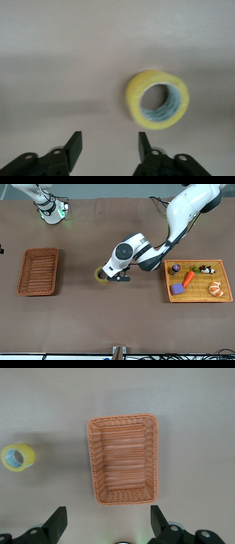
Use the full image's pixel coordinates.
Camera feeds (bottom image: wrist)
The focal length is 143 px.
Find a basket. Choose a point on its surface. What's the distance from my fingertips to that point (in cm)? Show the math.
Where the fingertips would meet: at (108, 508), depth: about 16.4 cm
Basket: at (124, 458), depth: about 57.2 cm
Forward = object depth - fingertip depth = 57.2 - 16.4 = 40.8 cm
Right of the fingertips: about 3.5 cm
Down from the fingertips: about -5.1 cm
Total distance = sqrt(forward^2 + right^2 + down^2) = sqrt(40.8^2 + 3.5^2 + (-5.1)^2) = 41.3 cm
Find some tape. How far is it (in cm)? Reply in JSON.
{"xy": [17, 457], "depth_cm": 60.8}
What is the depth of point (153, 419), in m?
0.476
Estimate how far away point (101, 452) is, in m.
0.564
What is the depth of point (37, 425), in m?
0.569
